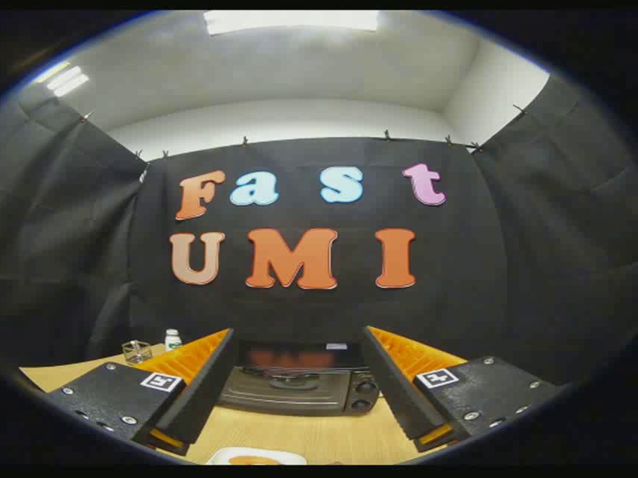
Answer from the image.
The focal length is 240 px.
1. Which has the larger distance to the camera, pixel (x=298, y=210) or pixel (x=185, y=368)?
pixel (x=298, y=210)
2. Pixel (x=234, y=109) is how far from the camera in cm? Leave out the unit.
173.9
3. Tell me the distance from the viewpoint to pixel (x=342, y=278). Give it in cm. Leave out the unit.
94.2
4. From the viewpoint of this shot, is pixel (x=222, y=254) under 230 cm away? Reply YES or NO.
YES
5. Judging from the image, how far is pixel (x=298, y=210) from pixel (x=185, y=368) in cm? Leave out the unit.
95.4
